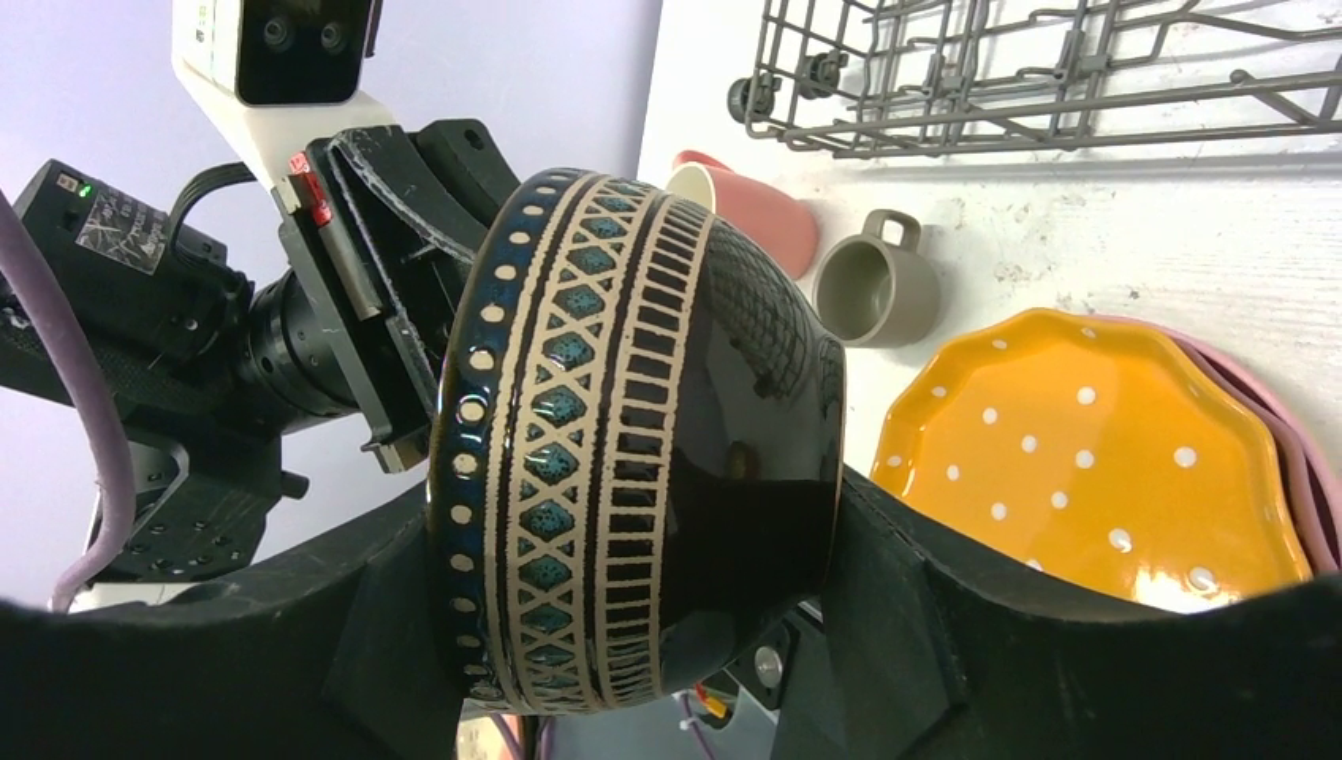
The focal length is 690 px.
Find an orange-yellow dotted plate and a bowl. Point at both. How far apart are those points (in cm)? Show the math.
Orange-yellow dotted plate: at (1069, 447), depth ≈ 29.9 cm
Bowl: at (635, 458), depth ≈ 9.3 cm
Offset in the image plane ≈ 18.2 cm
Depth offset = 29.9 - 9.3 = 20.6 cm
Straight-line distance = sqrt(offset in the image plane^2 + depth offset^2) = sqrt(18.2^2 + 20.6^2) = 27.5 cm
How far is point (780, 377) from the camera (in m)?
0.107
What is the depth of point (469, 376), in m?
0.093
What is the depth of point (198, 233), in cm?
23.7
